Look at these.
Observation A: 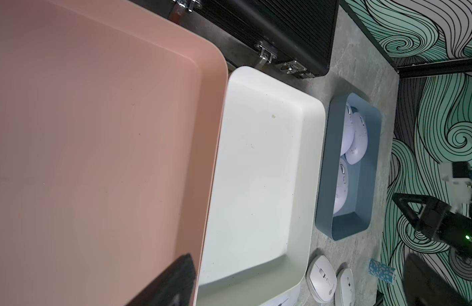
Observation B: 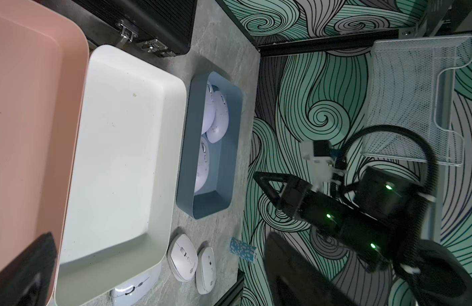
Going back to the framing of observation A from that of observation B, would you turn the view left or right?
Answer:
left
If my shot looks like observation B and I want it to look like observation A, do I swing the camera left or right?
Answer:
left
